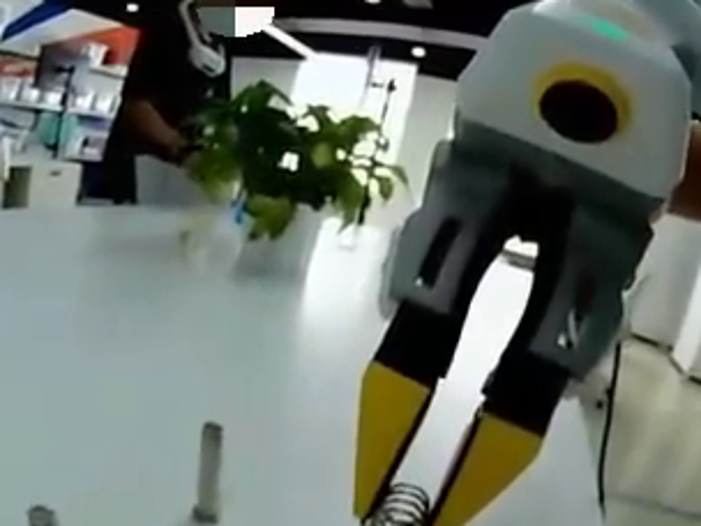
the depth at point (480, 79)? 0.14 m
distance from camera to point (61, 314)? 0.45 m
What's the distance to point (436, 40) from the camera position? 4.83 m
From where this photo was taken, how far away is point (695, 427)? 2.89 m
